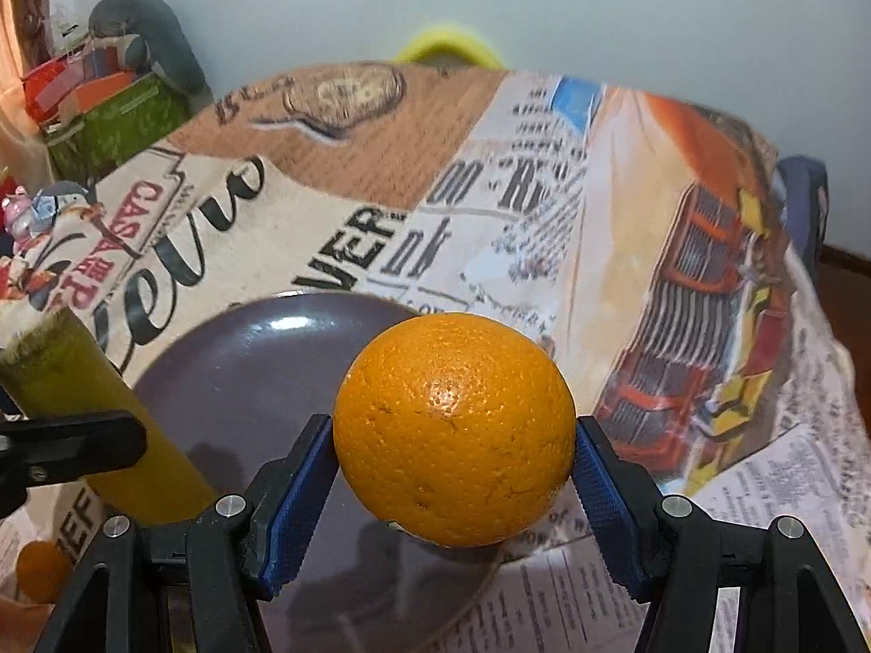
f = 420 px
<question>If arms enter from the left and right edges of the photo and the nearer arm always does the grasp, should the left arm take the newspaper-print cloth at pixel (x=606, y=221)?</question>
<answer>no</answer>
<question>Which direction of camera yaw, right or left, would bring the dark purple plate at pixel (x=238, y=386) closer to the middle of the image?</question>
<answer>left</answer>
